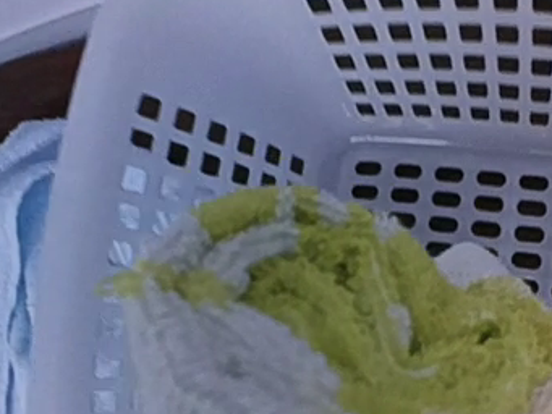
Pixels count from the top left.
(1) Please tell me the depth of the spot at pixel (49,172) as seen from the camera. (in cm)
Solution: 24.4
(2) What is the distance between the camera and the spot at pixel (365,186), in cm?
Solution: 21.4
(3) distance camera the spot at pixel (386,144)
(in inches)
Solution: 8.3
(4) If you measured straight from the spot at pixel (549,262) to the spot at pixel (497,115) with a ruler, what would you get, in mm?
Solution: 56
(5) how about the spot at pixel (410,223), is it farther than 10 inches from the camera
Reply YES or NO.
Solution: NO
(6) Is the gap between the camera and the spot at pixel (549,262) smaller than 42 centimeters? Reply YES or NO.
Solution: YES
